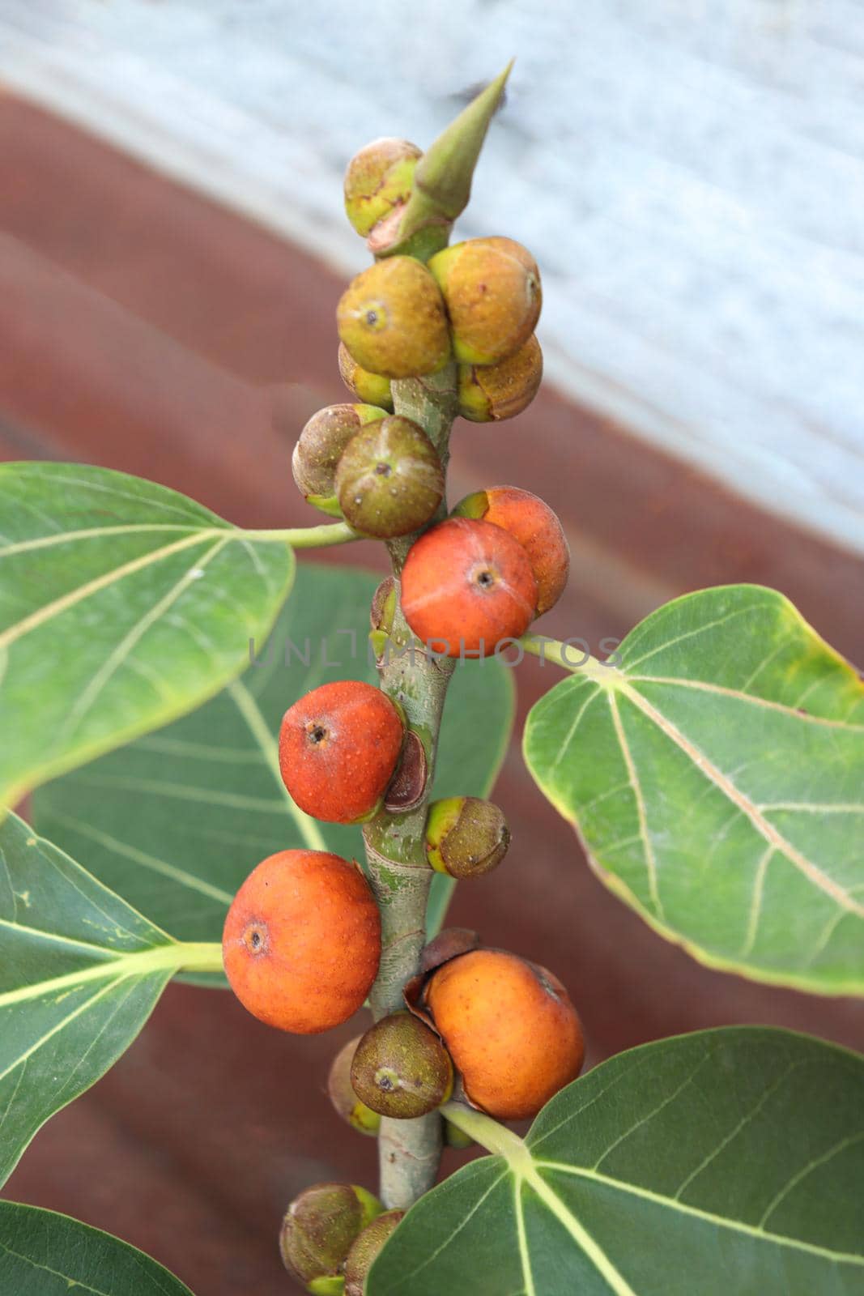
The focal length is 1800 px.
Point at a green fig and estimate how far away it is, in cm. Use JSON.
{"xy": [395, 321], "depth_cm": 17.8}
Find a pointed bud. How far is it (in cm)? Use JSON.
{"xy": [442, 179], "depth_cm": 17.7}
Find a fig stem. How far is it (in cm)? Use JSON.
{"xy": [417, 667], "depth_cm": 20.3}
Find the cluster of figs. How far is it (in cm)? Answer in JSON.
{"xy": [371, 739], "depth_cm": 19.4}
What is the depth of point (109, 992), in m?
0.232
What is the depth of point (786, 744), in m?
0.186
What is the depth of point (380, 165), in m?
0.186
